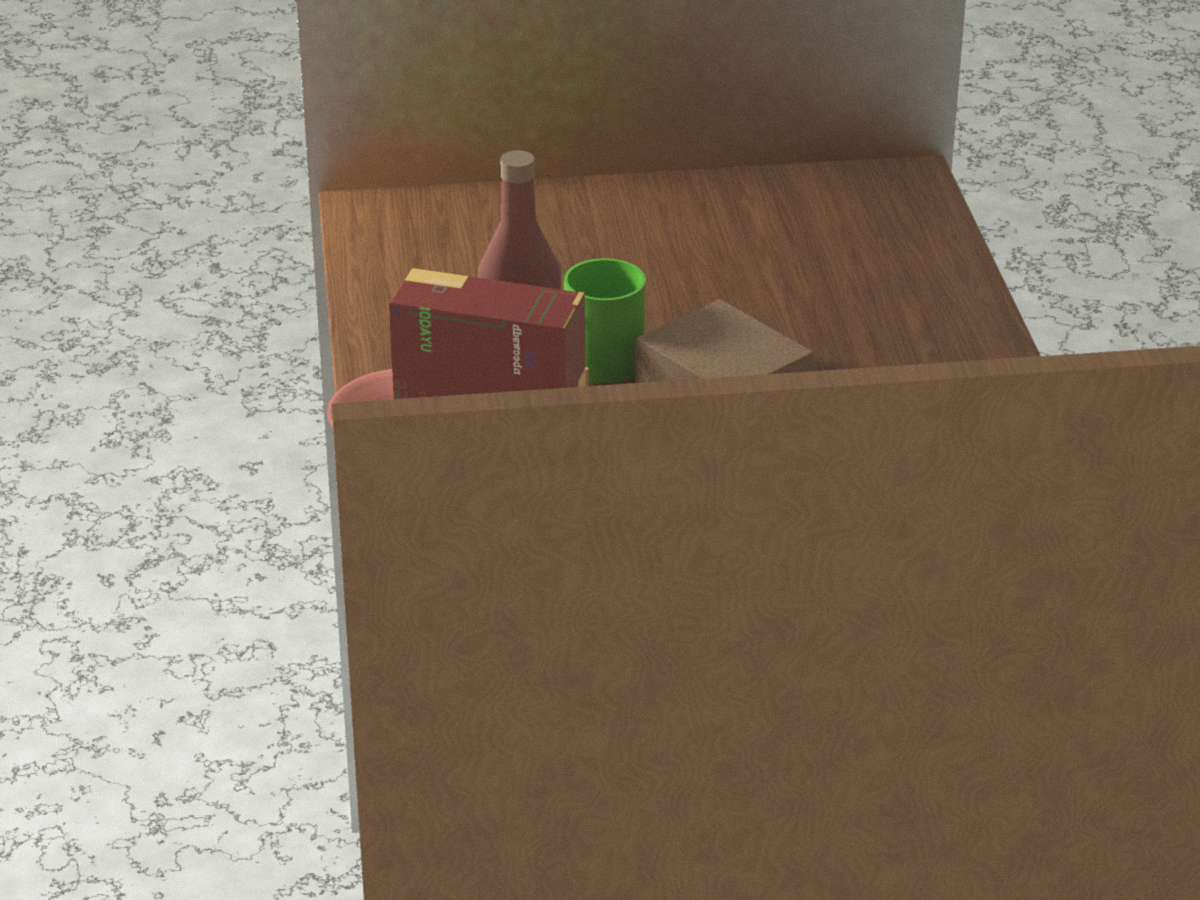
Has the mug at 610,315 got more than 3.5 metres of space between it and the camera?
No.
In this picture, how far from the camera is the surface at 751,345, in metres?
2.62 metres.
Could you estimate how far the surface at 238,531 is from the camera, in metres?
4.07 metres.
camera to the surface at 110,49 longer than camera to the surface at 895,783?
Yes.
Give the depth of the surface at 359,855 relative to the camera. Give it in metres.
3.49 metres.
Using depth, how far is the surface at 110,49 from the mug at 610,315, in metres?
3.04 metres.
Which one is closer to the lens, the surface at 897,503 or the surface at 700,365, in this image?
The surface at 897,503.
